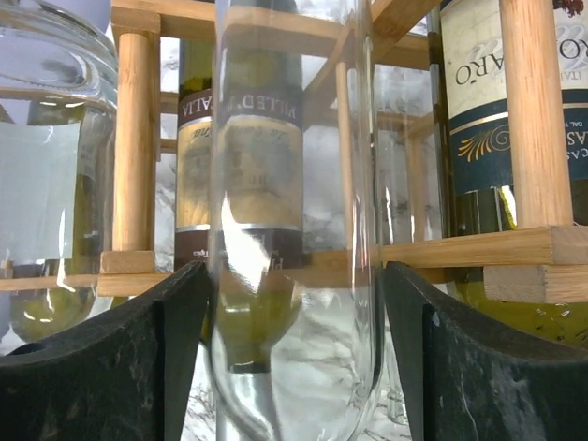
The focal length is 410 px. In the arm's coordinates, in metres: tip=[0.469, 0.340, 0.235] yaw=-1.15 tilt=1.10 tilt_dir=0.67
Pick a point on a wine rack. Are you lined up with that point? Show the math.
Wine rack: at (545, 260)
Where the gripper would land, going straight down: (297, 270)
Offset right in the image ≈ 0.078 m
Offset up in the image ≈ -0.001 m
Image right, in the arm's axes = (cos(yaw), sin(yaw)) = (cos(-1.15), sin(-1.15)) = (0.408, -0.913)
Image up, in the arm's axes = (-sin(yaw), cos(yaw)) = (0.913, 0.408)
Move = offset right * image right + offset up * image up = 0.078 * (0.408, -0.913) + (-0.001) * (0.913, 0.408) = (0.031, -0.072) m
New position = tip + move = (0.469, 0.340) + (0.031, -0.072) = (0.500, 0.268) m
Distance to move = sqrt(0.031^2 + (-0.072)^2) = 0.078 m
Lined up (within 0.02 m)? 0.078 >= 0.02, so no
